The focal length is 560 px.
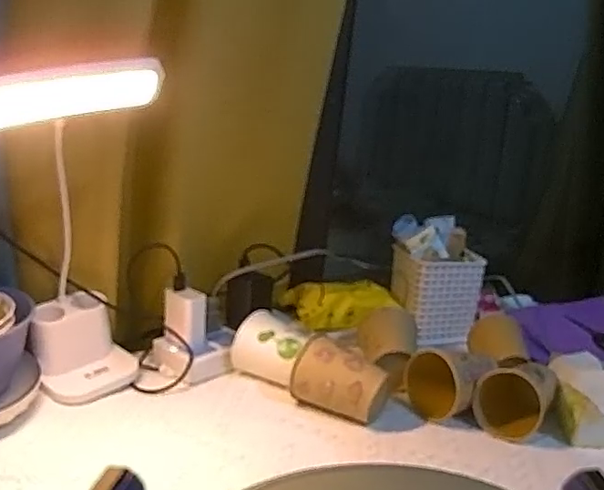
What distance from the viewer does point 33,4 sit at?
1.430 feet

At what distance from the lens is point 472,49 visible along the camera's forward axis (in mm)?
927

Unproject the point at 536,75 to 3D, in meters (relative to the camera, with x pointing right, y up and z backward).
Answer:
(0.484, 0.375, -1.077)

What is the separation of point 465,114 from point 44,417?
81.9cm

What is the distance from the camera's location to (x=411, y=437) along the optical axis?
1.623ft

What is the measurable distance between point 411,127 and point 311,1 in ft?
1.15

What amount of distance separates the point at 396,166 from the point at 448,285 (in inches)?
10.18

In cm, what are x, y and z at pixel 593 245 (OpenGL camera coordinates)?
(69.5, 1.7, -121.3)

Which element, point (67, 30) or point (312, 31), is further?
point (312, 31)

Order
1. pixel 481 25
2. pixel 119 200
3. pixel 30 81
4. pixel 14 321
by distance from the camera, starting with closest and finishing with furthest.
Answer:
pixel 30 81 → pixel 14 321 → pixel 119 200 → pixel 481 25

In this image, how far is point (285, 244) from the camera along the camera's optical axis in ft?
2.28

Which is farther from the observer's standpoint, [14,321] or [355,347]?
[355,347]

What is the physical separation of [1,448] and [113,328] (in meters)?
0.21

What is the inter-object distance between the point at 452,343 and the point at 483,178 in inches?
17.34

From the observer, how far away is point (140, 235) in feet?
1.97

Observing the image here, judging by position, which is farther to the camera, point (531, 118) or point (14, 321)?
point (531, 118)

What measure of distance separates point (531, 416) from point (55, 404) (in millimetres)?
464

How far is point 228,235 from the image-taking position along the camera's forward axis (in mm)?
644

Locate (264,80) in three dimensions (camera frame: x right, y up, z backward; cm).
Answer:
(-4.2, 18.0, -59.3)

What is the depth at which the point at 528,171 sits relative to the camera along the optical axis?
3.742 ft

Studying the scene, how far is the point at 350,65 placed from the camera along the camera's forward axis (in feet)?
2.55

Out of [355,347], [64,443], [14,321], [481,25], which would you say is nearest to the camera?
[64,443]

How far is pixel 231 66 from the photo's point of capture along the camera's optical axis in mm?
570
